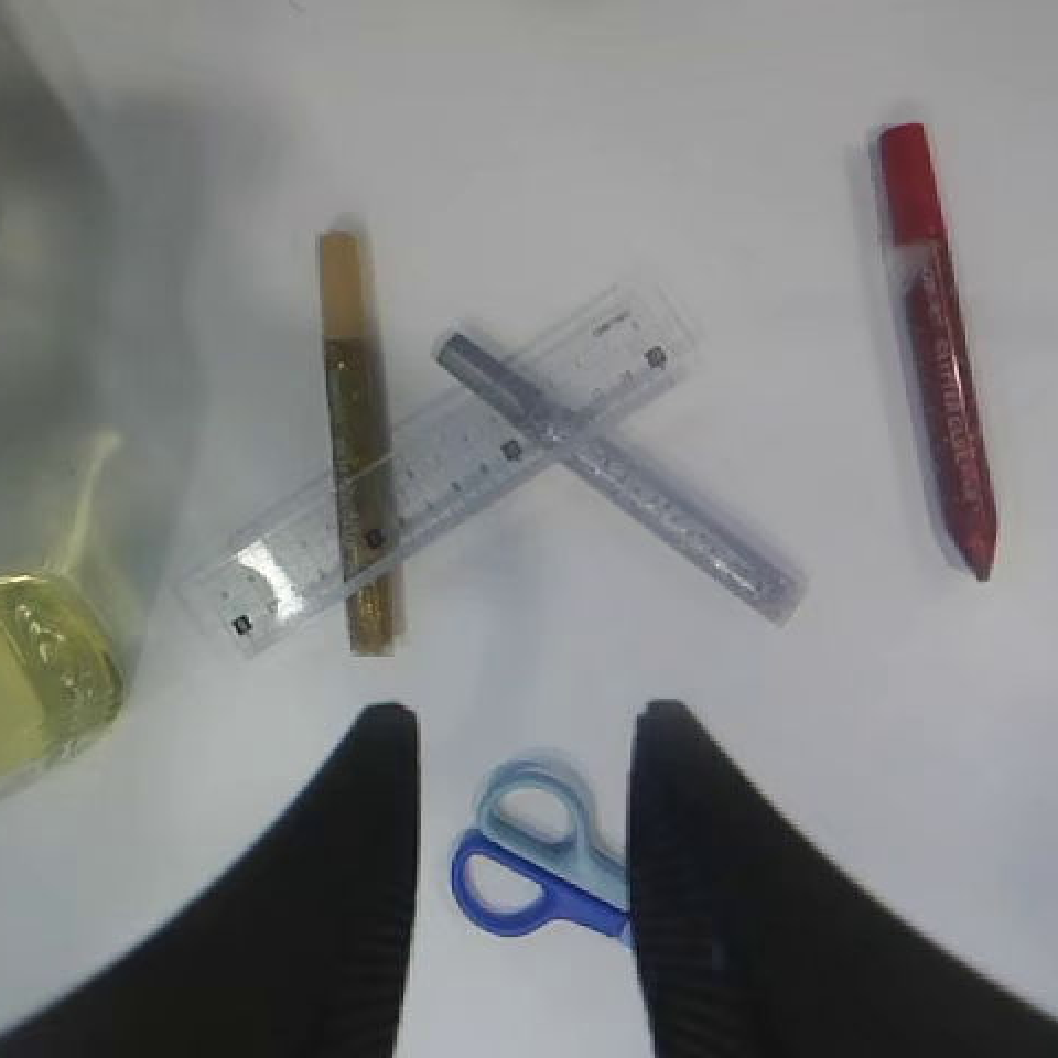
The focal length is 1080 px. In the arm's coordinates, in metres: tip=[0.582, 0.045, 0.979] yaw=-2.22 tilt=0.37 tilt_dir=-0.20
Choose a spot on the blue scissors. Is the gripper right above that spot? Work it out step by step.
Blue scissors: at (536, 851)
Where the gripper would land: (628, 575)
Error right in the picture ≈ -0.027 m
Error up in the picture ≈ -0.085 m
Picture right, in the arm's axes = (cos(yaw), sin(yaw)) = (cos(-2.22), sin(-2.22)) = (-0.605, -0.797)
Picture up, in the arm's axes = (-sin(yaw), cos(yaw)) = (0.797, -0.605)
Move = error right * picture right + error up * picture up = -0.027 * (-0.605, -0.797) + (-0.085) * (0.797, -0.605) = (-0.051, 0.073) m
Goal = tip + move = (0.582, 0.045) + (-0.051, 0.073) = (0.531, 0.118) m
Distance to move = sqrt((-0.051)^2 + 0.073^2) = 0.089 m
Lined up (within 0.02 m)? 0.089 >= 0.02, so no
